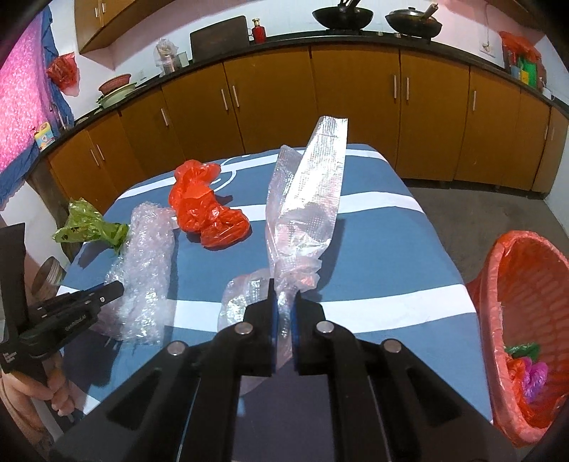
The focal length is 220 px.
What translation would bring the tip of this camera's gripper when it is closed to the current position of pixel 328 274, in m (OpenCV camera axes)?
(0.037, 0.000, 0.050)

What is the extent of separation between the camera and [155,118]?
93.8 centimetres

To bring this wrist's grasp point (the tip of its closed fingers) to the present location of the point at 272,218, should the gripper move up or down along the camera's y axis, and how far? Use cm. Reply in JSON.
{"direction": "up", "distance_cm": 4.5}

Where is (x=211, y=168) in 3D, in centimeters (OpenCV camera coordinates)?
(-8.4, -7.4, 23.9)

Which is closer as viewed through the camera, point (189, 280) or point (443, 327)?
point (443, 327)

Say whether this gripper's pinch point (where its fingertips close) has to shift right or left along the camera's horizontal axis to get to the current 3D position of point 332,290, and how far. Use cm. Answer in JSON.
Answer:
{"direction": "right", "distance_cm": 3.8}

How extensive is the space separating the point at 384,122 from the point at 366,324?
0.957 metres

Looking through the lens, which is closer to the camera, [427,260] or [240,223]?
[427,260]

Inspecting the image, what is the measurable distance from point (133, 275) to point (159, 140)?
1.181m

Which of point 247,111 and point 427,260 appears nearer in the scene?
point 427,260

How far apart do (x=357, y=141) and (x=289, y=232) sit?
3.122 ft

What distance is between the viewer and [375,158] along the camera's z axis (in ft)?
1.015

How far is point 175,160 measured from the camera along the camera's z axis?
112.6cm

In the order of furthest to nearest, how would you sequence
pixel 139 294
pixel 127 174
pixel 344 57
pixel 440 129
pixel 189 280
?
pixel 127 174 → pixel 440 129 → pixel 344 57 → pixel 189 280 → pixel 139 294

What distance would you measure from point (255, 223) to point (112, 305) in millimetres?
184

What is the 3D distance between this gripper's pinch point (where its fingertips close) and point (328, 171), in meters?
0.079

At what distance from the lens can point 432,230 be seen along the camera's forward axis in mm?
197

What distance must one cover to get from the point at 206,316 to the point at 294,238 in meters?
0.108

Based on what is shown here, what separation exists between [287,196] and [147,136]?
4.327 ft

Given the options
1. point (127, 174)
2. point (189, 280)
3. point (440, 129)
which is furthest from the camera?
point (127, 174)

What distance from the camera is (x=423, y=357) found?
0.111 m

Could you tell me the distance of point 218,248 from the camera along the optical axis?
0.733ft

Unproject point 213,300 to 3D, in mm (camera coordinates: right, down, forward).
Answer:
(-61, 60, 177)

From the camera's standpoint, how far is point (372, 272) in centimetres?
17.1

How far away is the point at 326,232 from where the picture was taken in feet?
0.424

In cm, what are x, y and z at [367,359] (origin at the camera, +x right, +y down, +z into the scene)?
(3.0, 4.5, 6.3)

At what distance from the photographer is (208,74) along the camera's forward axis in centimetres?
76.3
